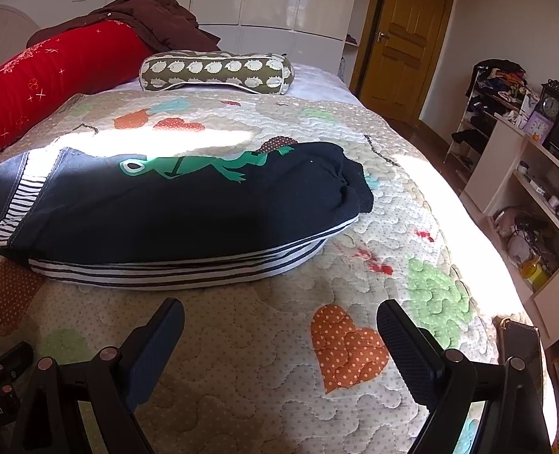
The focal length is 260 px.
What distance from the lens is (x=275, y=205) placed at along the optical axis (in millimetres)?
211

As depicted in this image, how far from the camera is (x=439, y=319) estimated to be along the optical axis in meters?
0.168

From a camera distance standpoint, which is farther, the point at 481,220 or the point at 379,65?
the point at 379,65

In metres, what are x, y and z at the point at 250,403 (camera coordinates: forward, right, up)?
(0.117, -0.016, -0.098)

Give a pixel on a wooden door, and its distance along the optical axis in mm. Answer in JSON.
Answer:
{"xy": [405, 39], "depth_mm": 1900}

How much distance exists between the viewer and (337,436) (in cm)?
10.4

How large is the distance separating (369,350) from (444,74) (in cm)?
313.9

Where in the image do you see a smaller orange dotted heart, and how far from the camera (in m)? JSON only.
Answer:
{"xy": [345, 348], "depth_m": 0.150}

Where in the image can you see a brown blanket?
(148, 20)

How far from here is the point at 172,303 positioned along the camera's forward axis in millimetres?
98

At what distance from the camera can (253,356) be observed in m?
0.139

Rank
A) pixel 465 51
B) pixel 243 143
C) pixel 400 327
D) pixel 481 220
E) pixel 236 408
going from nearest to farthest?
pixel 400 327 < pixel 236 408 < pixel 243 143 < pixel 481 220 < pixel 465 51

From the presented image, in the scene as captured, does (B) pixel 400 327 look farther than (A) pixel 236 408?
No

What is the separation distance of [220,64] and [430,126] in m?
2.755

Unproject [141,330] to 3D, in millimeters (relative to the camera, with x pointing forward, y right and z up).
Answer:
(78, -51, -38)

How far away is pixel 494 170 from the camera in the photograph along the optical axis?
1.096 m

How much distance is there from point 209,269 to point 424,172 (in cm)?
34.2

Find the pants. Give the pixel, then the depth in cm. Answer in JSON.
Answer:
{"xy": [168, 209], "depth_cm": 20.3}

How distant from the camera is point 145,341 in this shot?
0.072 meters

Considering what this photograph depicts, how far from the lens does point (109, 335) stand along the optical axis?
0.129m

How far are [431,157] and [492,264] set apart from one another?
7.158 feet
